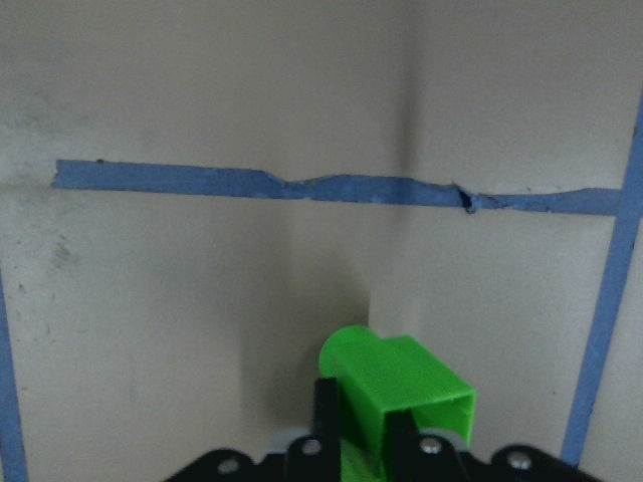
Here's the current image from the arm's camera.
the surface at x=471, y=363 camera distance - 0.20 meters.
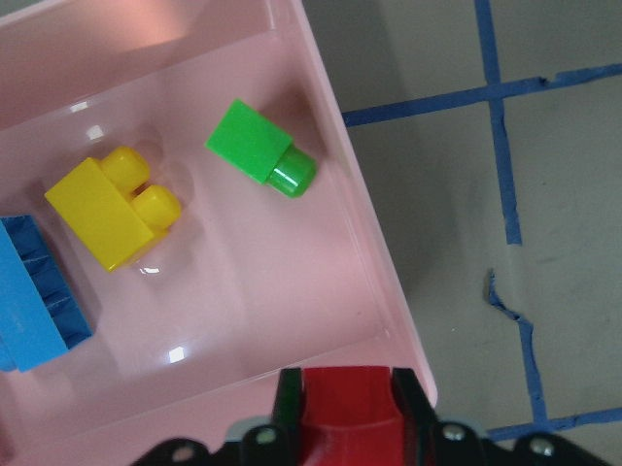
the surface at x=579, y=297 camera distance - 0.31 meters.
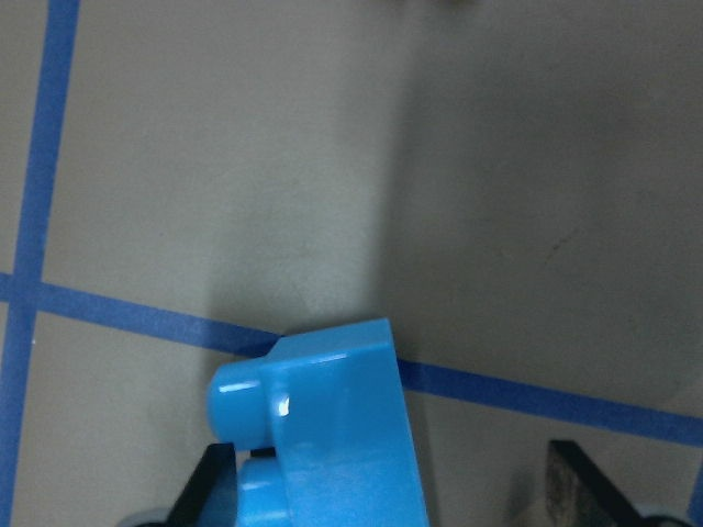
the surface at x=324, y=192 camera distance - 0.16 meters.
